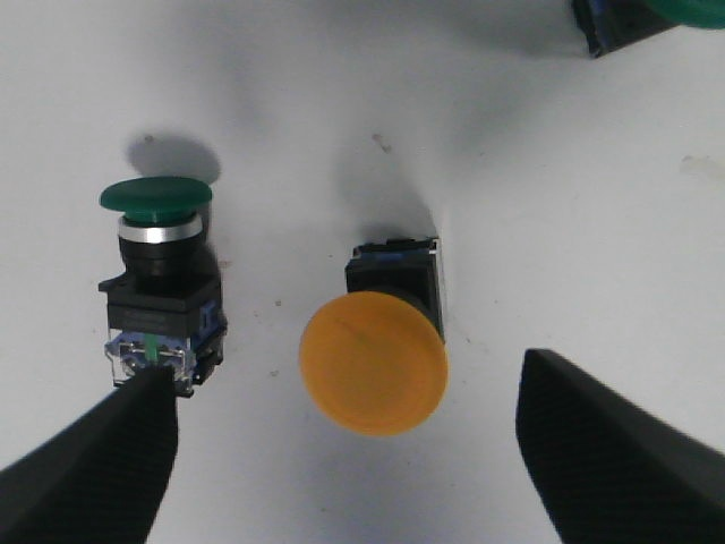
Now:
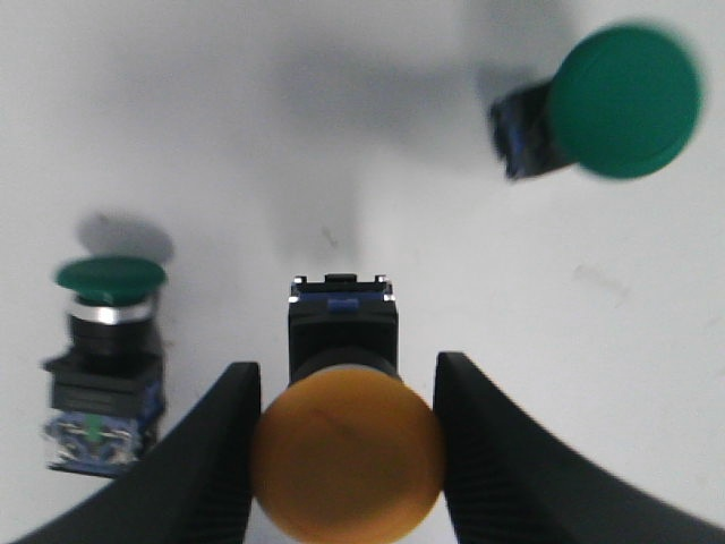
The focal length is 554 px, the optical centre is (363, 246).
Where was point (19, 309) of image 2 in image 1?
[84, 234]
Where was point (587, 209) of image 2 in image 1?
[696, 87]
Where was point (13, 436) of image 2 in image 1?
[93, 355]
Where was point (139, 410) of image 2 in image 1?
[195, 330]
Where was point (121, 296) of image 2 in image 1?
[166, 216]
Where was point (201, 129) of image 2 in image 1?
[236, 31]
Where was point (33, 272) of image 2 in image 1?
[91, 196]
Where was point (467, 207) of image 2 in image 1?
[541, 97]
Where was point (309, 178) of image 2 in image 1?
[356, 77]
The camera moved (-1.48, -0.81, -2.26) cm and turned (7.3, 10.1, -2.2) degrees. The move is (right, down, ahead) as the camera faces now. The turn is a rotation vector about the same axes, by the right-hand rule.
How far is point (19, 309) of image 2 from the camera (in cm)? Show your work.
Match in image 1: (84, 234)
Lens distortion: small
With the camera's turn undone = (84, 234) rotated by (-7.3, -10.1, 2.2) degrees = (-54, 294)
Parallax in x = -54 - 19 = -73 px
Pixels from centre = -54 - 363 = -417 px
Depth = (focal length · move right - pixels from centre · move ahead) / parallax = (554 · (-1.48) - (-417) · (-2.26)) / (-73) = (-819.92 - 942.42) / (-73) = -1762.34 / (-73) = 24.1 cm
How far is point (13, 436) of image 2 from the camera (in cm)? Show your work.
Match in image 1: (93, 355)
Lens distortion: small
With the camera's turn undone = (93, 355) rotated by (-7.3, -10.1, 2.2) degrees = (-60, 434)
Parallax in x = -60 - 13 = -73 px
Pixels from centre = -60 - 363 = -423 px
Depth = (focal length · move right - pixels from centre · move ahead) / parallax = (554 · (-1.48) - (-423) · (-2.26)) / (-73) = (-819.92 - 955.98) / (-73) = -1775.9 / (-73) = 24.3 cm
